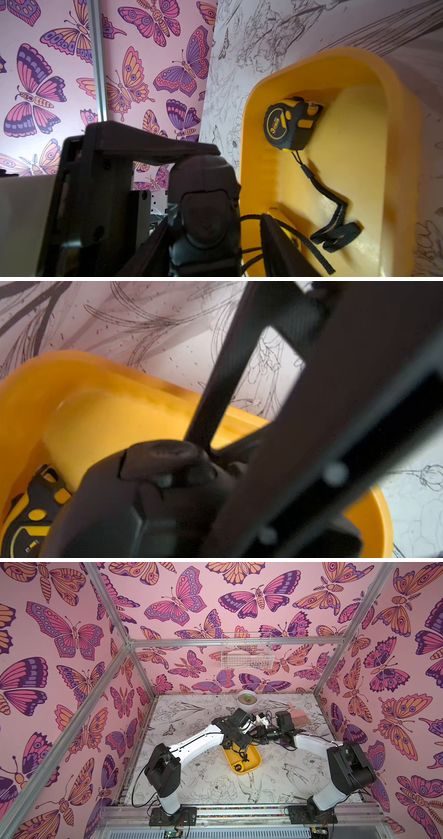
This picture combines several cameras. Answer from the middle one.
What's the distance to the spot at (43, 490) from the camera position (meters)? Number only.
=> 0.180
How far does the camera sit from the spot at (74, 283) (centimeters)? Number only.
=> 21.7
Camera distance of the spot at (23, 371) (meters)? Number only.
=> 0.152
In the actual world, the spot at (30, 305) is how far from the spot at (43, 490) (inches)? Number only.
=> 5.5
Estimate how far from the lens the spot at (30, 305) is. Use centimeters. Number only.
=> 21.0
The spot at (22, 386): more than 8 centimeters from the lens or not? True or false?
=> True.
